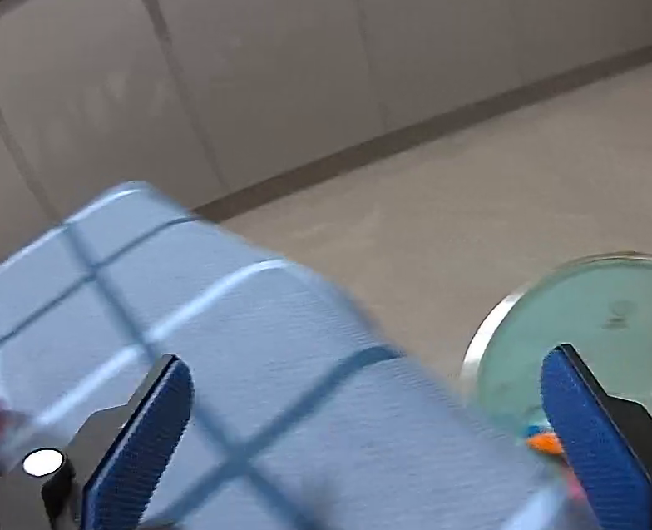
foreground pick, the surface at (393,72) vs the worktop at (335,473) - The worktop at (335,473).
depth reading for the surface at (481,433) - 7.6 inches.
the surface at (1,289) depth estimate - 14.8 inches.
the surface at (1,289) distance from the worktop at (335,473) - 13.4 inches.
